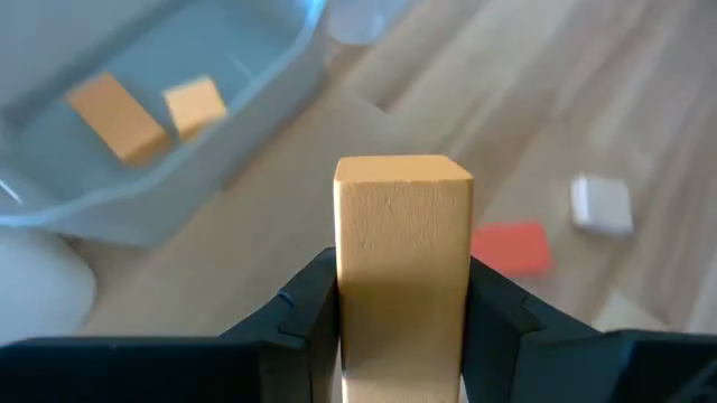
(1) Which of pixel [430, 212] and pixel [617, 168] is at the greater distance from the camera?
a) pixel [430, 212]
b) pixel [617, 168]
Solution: b
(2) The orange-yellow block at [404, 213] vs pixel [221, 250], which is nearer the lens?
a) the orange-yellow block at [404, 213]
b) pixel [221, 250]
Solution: a
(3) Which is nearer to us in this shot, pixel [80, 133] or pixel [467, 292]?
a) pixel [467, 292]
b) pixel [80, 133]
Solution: a
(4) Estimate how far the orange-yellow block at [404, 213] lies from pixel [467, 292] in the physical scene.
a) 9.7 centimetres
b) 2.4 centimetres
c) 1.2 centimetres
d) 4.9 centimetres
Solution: b
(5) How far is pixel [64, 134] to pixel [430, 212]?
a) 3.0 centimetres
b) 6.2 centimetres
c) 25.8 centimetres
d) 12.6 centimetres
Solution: c
